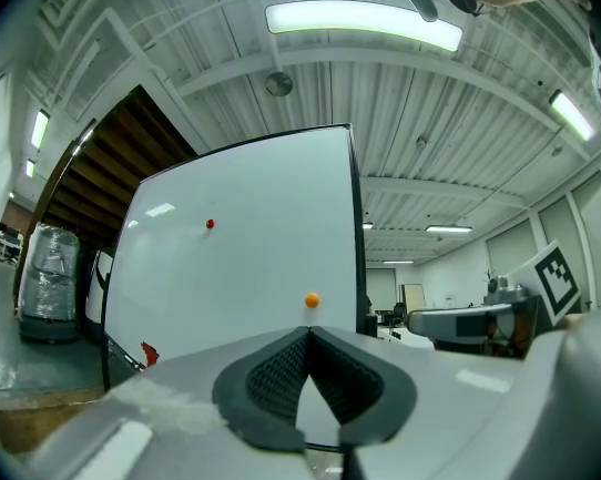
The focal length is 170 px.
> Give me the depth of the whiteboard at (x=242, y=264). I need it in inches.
15.7 inches.
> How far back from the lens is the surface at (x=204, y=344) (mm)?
The camera is 350 millimeters from the surface at (x=204, y=344).
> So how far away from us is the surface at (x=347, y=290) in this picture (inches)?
That's 13.3 inches.
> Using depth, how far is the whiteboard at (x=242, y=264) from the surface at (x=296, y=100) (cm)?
I'd say 170.7 centimeters.
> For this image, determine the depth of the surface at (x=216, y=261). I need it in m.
It's roughly 0.415 meters from the lens.
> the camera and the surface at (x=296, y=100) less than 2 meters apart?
yes
